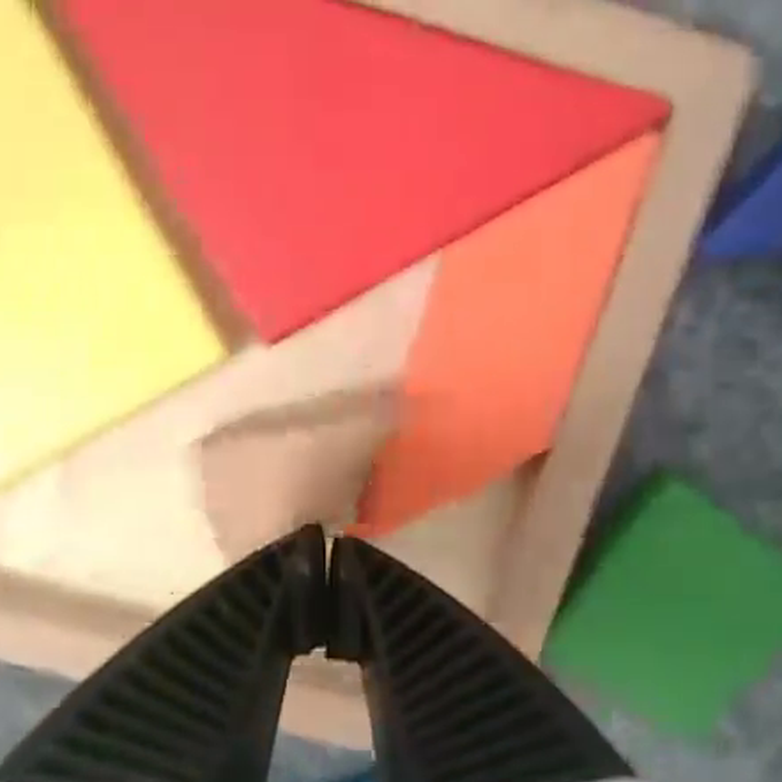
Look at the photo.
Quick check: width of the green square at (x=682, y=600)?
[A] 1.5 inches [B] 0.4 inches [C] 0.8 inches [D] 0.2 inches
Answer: [A] 1.5 inches
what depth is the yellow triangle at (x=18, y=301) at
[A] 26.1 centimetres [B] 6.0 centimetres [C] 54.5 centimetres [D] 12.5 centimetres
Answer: [D] 12.5 centimetres
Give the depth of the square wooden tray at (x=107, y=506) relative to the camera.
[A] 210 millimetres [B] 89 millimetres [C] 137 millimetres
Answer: [C] 137 millimetres
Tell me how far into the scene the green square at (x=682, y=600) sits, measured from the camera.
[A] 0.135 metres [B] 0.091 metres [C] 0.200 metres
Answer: [A] 0.135 metres
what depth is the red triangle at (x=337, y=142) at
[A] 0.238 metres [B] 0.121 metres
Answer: [B] 0.121 metres
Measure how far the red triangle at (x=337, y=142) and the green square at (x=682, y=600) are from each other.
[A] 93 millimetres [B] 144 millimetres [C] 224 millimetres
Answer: [A] 93 millimetres
